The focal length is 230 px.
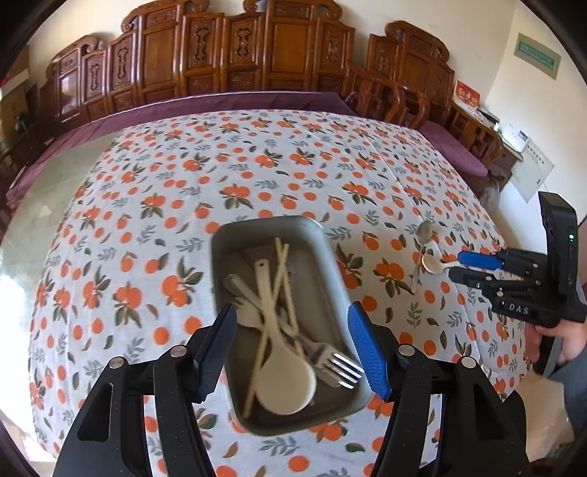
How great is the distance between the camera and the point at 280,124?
0.49m

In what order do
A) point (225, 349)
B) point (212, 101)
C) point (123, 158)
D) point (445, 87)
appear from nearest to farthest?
point (225, 349) → point (123, 158) → point (212, 101) → point (445, 87)

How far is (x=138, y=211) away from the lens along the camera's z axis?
296 mm

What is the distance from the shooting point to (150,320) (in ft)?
0.69

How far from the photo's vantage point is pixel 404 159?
0.48m

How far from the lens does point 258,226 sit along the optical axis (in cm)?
25.2

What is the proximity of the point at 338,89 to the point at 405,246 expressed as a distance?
114.5cm

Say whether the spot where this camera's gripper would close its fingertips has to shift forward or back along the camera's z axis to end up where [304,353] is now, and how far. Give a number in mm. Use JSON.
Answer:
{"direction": "forward", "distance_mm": 74}

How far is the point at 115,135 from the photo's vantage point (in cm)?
43.8

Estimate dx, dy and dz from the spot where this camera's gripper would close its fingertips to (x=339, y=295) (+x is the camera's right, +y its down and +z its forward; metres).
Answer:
(0.047, 0.011, 0.089)

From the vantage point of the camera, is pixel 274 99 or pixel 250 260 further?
pixel 274 99

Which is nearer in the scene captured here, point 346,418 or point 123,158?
point 346,418

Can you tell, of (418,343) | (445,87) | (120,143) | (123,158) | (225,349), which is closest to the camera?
(225,349)

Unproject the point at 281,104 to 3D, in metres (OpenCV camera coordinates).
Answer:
(-0.051, -0.639, 0.844)

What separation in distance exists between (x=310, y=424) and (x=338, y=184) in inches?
14.01

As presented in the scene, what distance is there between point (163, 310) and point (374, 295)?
255 mm

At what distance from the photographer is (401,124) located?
29.65 inches

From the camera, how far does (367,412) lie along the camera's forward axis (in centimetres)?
18.5

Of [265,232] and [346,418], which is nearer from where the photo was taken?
[346,418]

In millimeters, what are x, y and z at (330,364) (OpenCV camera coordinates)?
(36, 111, 197)

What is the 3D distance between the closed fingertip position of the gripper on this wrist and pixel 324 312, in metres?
0.13

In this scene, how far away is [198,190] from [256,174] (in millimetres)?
102

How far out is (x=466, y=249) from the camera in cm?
34.0

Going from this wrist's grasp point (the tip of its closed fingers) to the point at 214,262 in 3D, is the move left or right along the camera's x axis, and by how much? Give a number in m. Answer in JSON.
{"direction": "left", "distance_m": 0.079}

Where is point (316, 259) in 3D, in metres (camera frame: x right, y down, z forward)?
(0.028, 0.012, 0.278)

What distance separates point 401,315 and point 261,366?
7.14 inches

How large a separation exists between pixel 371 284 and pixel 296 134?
0.38 m
